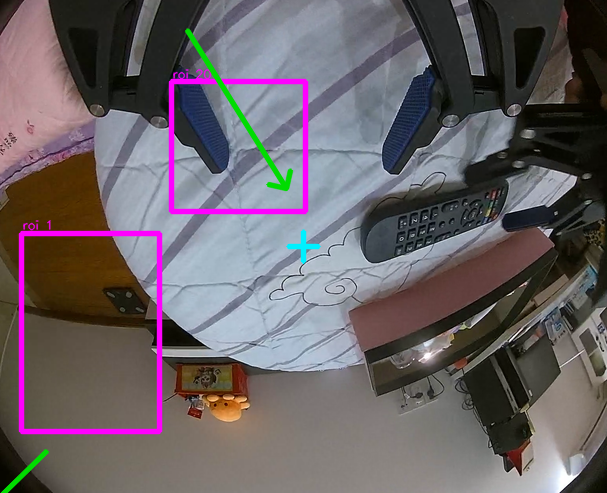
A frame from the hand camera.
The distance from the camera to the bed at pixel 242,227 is 14 cm.
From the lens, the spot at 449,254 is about 20 cm away.
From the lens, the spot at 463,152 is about 13 cm away.
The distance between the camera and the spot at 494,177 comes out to 11 cm.
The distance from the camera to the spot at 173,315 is 19 cm.
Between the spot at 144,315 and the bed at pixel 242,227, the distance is 153 cm.
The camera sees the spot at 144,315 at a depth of 125 cm.
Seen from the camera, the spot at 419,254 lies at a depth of 19 cm.
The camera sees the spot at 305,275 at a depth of 18 cm.
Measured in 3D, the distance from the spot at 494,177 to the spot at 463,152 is 3 cm.
